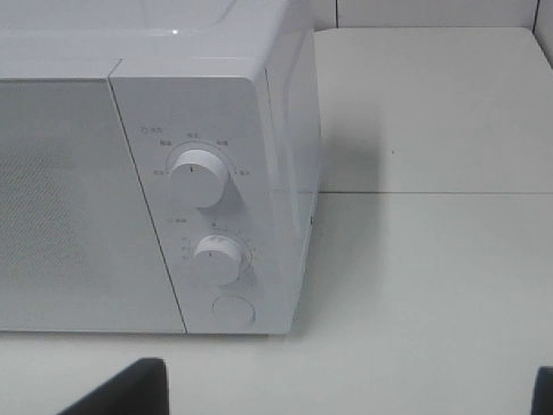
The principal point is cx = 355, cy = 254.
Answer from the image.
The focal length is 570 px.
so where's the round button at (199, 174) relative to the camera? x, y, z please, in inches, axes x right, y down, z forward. (-4.1, -2.1, 14.9)
